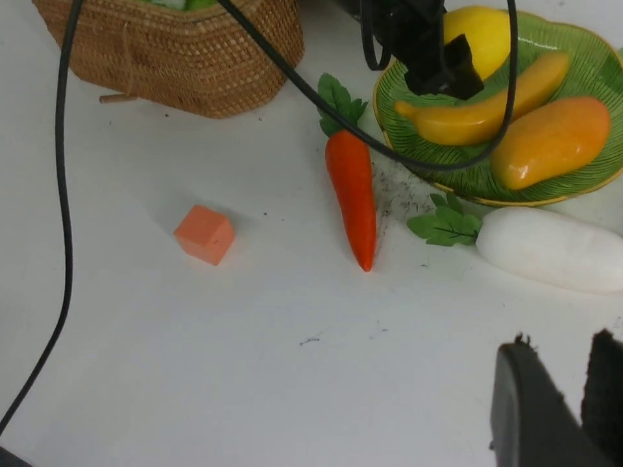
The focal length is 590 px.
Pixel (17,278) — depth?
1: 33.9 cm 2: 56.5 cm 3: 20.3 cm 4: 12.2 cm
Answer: 2
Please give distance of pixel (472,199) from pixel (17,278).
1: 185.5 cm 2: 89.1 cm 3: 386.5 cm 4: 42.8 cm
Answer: 4
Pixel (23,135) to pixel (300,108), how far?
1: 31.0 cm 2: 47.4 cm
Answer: 1
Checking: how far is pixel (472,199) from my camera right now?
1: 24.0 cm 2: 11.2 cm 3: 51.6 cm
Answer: 3
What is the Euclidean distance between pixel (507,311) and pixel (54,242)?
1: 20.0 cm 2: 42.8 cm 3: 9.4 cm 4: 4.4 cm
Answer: 2
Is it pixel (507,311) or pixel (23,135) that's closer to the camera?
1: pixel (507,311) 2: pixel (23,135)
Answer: 1
